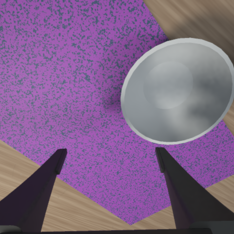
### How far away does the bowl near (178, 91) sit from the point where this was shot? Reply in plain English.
Its depth is about 17.2 centimeters.

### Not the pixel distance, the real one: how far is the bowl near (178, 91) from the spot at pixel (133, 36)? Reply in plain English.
6.7 centimeters or so.

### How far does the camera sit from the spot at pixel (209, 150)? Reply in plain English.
21.4 centimeters from the camera.

